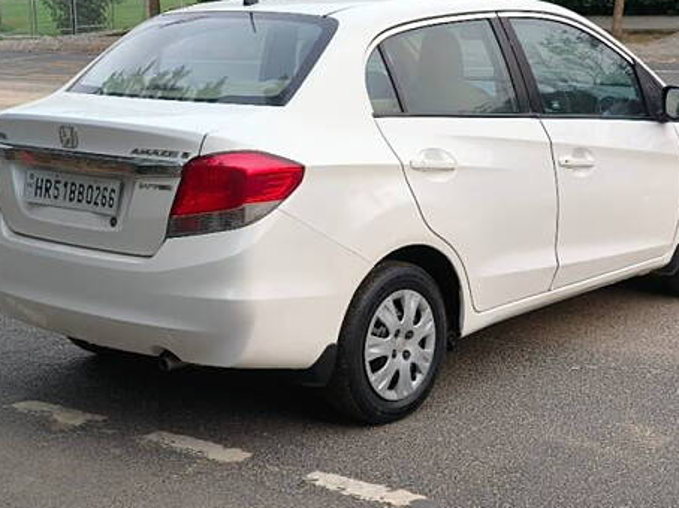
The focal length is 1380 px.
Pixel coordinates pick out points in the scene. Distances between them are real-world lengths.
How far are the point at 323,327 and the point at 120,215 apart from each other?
84 centimetres

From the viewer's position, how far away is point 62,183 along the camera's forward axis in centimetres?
521

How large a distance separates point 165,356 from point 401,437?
927mm

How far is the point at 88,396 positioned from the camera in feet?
18.8

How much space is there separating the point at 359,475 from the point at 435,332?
830 millimetres

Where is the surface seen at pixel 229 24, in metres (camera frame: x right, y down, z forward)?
(-0.45, -0.94, 5.65)

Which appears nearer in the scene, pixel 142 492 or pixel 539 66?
pixel 142 492

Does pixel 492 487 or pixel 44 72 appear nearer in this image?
pixel 492 487

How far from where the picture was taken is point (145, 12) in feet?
135

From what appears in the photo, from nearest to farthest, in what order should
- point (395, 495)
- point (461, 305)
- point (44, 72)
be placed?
point (395, 495), point (461, 305), point (44, 72)

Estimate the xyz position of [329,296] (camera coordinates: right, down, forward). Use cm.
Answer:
(-3, 15, 493)

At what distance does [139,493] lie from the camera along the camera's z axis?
4.68 m

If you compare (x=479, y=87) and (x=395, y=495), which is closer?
(x=395, y=495)

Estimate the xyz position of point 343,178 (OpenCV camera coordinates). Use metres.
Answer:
(0.01, -0.27, 4.98)

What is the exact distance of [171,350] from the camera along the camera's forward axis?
16.2 feet

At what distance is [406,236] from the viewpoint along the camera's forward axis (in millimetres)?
5183

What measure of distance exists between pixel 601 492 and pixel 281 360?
119cm

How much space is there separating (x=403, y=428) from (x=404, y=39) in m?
1.55

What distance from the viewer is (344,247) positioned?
496cm

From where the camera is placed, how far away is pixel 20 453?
5.10 meters

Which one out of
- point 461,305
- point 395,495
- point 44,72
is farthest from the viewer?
point 44,72

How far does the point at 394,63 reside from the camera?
17.9ft

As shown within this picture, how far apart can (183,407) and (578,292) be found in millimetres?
1872
